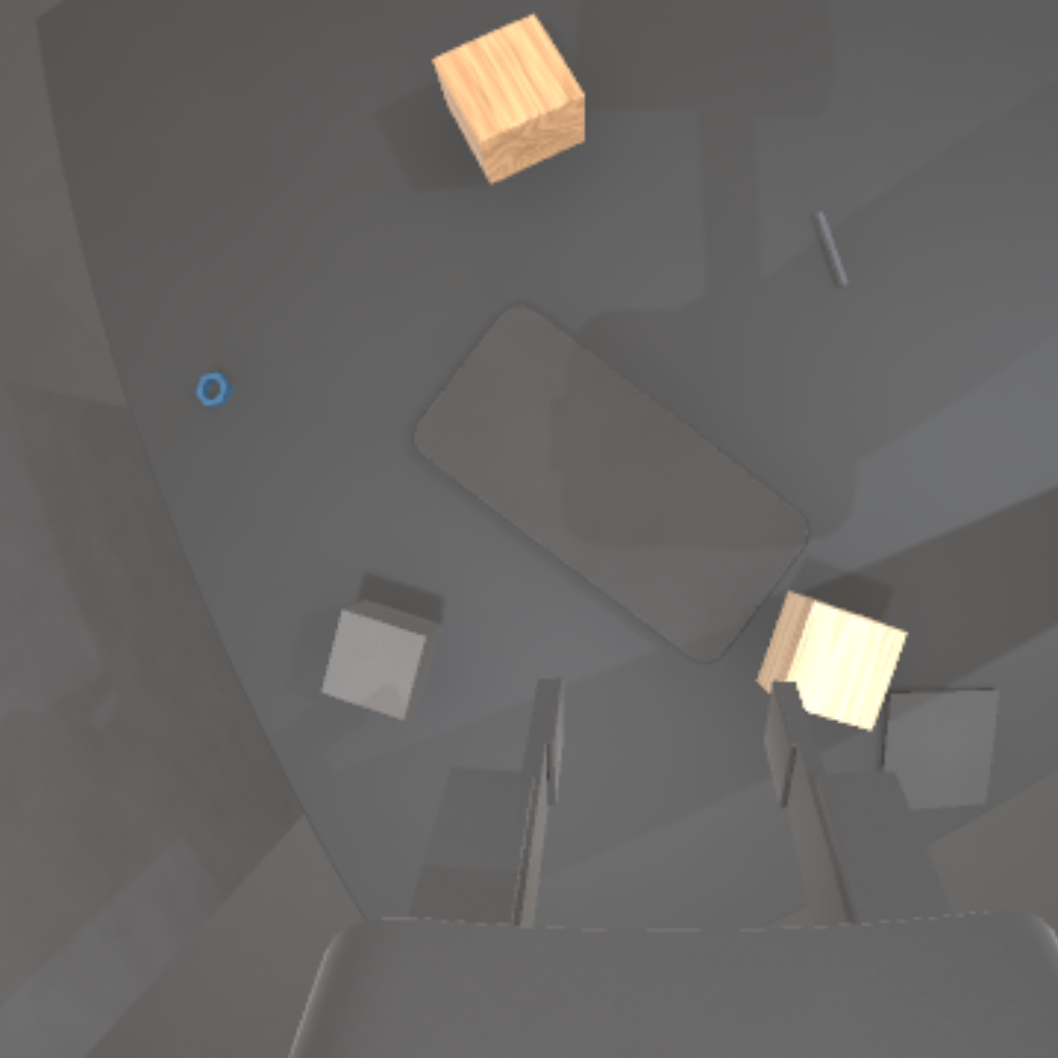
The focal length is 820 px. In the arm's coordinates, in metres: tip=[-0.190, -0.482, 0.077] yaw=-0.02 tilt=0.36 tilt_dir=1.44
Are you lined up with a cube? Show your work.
Cube: pixel (833, 659)
Where the gripper would land: (626, 611)
Gap right in the picture ≈ 0.072 m
Gap up in the picture ≈ -0.013 m
Picture right, in the arm's axes = (cos(yaw), sin(yaw)) = (cos(-0.02), sin(-0.02)) = (1.000, -0.020)
Picture up, in the arm's axes = (-sin(yaw), cos(yaw)) = (0.020, 1.000)
Move = gap right × picture right + gap up × picture up = 0.072 × (1.000, -0.020) + (-0.013) × (0.020, 1.000) = (0.072, -0.014) m
Goal = tip + move = (-0.190, -0.482) + (0.072, -0.014) = (-0.118, -0.496) m
Length of the move = √(0.072² + (-0.014)²) = 0.073 m
Lined up (within 0.02 m)? 0.073 ≥ 0.02, so no
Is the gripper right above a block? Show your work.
Block: pixel (380, 659)
Where the gripper would land: (626, 611)
Gap right in the picture ≈ -0.089 m
Gap up in the picture ≈ -0.017 m
Picture right, in the arm's axes = (cos(yaw), sin(yaw)) = (cos(-0.02), sin(-0.02)) = (1.000, -0.020)
Picture up, in the arm's axes = (-sin(yaw), cos(yaw)) = (0.020, 1.000)
Move = gap right × picture right + gap up × picture up = -0.089 × (1.000, -0.020) + (-0.017) × (0.020, 1.000) = (-0.089, -0.015) m
Goal = tip + move = (-0.190, -0.482) + (-0.089, -0.015) = (-0.279, -0.497) m
Length of the move = √((-0.089)² + (-0.015)²) = 0.090 m
Lined up (within 0.02 m)? 0.090 ≥ 0.02, so no
